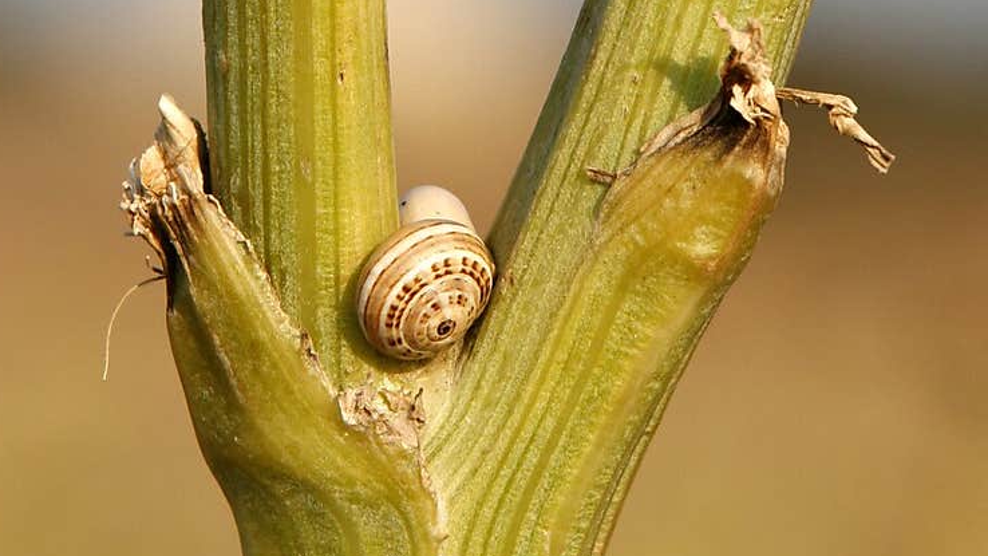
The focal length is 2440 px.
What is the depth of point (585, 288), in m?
0.201
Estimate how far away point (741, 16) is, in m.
0.201
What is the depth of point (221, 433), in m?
0.202
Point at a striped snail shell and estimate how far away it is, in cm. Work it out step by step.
Pixel: (425, 278)
Edges: (399, 358), (453, 194)
Apparent size = √((453 − 399)² + (358 − 194)²) = 173 px
True size ≈ 1.4 cm
Distance = focal length × true size / apparent size = 2440 × 1.4 / 173 = 19.7 cm
